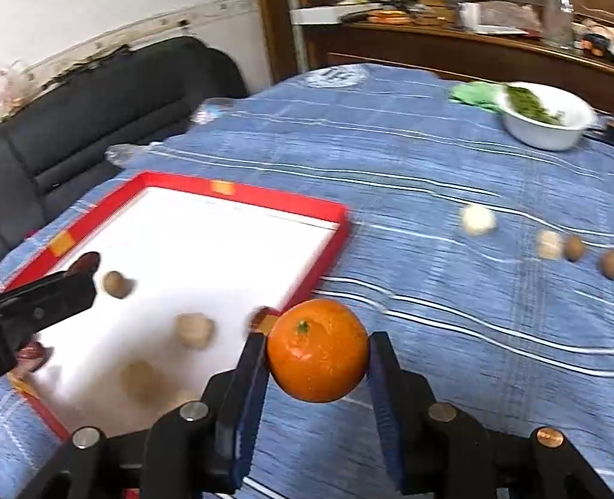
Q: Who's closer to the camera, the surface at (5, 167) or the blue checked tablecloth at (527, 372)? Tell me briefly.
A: The blue checked tablecloth at (527, 372) is in front.
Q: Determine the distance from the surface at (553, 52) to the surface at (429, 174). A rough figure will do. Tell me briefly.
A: It's about 0.56 m.
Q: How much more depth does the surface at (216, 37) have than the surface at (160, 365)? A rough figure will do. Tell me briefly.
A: Estimated 1.10 m.
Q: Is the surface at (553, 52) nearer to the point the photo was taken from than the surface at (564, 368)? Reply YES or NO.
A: NO
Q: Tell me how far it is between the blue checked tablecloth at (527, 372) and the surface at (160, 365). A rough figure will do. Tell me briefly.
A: Roughly 0.22 m in a straight line.
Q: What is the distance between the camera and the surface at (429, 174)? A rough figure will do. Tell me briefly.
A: It's roughly 0.35 m from the lens.
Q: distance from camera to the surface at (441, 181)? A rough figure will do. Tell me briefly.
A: I'd estimate 0.34 m.
